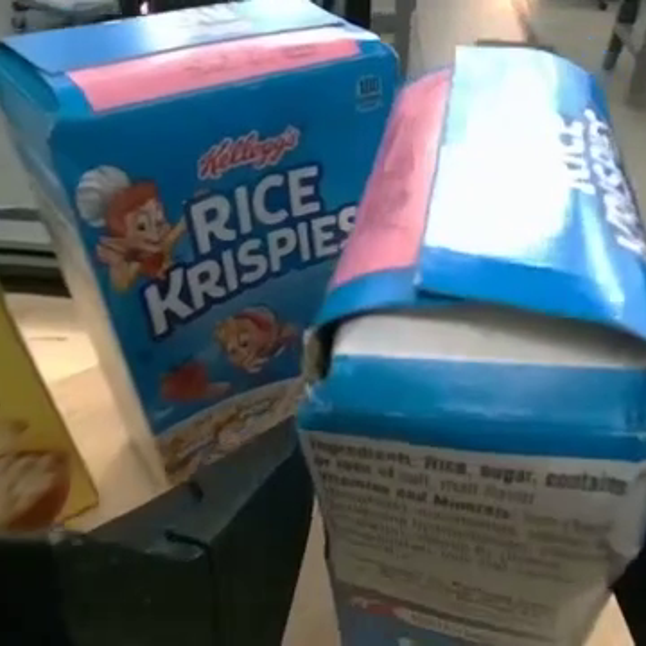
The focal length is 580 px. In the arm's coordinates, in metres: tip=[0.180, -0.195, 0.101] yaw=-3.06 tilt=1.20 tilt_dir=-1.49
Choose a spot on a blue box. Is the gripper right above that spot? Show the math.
Blue box: pixel (497, 359)
Where the gripper would land: (449, 421)
Gap right in the picture ≈ -0.001 m
Gap up in the picture ≈ -0.029 m (measured parallel to the ground, though from here the point appears above the landing spot)
Picture right, in the arm's axes = (cos(yaw), sin(yaw)) = (cos(-3.06), sin(-3.06)) = (-0.997, -0.082)
Picture up, in the arm's axes = (-sin(yaw), cos(yaw)) = (0.082, -0.997)
Move = gap right × picture right + gap up × picture up = -0.001 × (-0.997, -0.082) + (-0.029) × (0.082, -0.997) = (-0.001, 0.029) m
Target = tip + move = (0.180, -0.195) + (-0.001, 0.029) = (0.179, -0.166) m
Distance to move = √((-0.001)² + 0.029²) = 0.029 m
Lined up (within 0.02 m)? 0.029 ≥ 0.02, so no
